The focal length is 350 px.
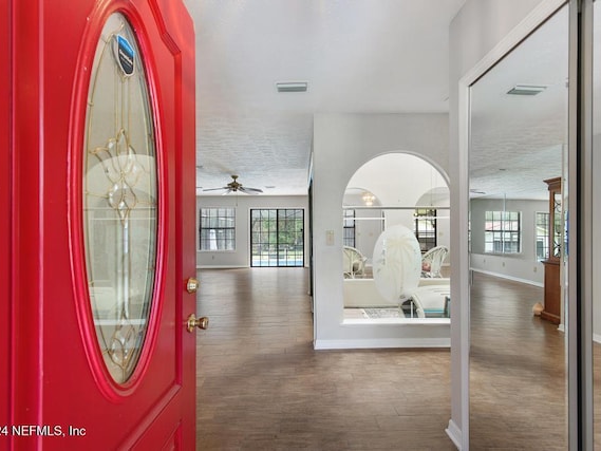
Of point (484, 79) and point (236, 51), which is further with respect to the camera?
point (236, 51)

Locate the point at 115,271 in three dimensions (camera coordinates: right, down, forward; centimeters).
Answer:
(-43, 11, 82)

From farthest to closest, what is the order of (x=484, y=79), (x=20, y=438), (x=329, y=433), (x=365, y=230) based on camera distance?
(x=365, y=230), (x=329, y=433), (x=484, y=79), (x=20, y=438)

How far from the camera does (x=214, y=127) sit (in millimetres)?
4249

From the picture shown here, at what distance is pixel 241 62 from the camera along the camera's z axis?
2637mm

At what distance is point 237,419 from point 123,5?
247cm

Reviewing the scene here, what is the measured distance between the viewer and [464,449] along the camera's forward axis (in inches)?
78.4

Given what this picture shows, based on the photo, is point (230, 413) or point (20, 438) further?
point (230, 413)

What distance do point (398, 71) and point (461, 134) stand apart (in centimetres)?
106

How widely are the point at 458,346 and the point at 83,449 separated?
77.9 inches

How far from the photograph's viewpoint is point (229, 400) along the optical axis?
2703 mm

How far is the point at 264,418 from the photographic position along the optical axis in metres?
2.44

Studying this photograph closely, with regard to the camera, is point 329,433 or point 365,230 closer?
point 329,433

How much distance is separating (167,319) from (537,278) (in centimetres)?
154

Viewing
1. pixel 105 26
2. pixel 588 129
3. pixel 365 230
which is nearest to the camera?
pixel 105 26

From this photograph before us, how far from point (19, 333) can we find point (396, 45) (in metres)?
2.57

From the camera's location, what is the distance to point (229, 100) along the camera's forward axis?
3406 mm

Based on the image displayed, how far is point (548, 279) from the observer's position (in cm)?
145

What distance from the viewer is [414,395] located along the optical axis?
8.97 feet

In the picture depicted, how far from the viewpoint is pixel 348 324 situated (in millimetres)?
3847

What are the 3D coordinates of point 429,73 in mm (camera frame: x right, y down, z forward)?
(1052, -1241, 2837)

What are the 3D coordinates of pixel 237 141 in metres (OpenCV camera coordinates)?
(-0.89, -1.19, 4.93)

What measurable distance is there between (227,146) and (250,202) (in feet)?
24.0
